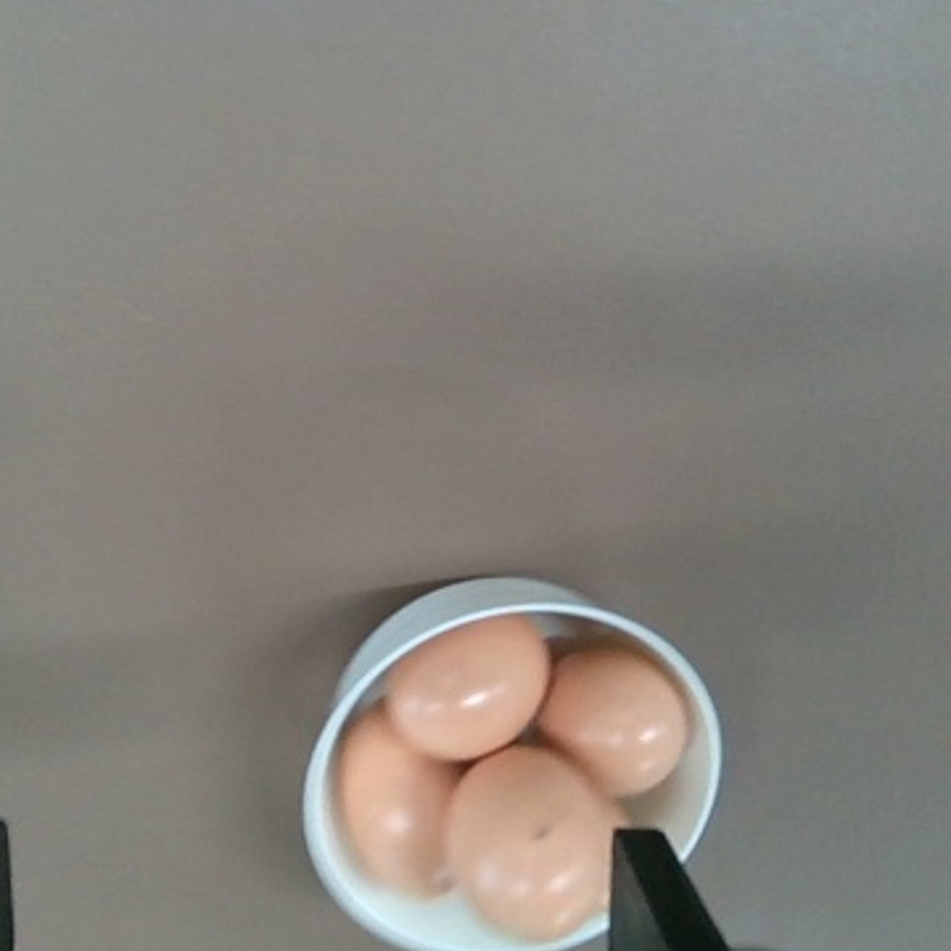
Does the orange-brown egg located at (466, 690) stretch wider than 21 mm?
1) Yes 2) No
1) Yes

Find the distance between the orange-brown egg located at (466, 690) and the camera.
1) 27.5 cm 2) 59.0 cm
1) 27.5 cm

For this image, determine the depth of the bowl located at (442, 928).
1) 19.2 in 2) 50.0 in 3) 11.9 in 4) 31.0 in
3) 11.9 in

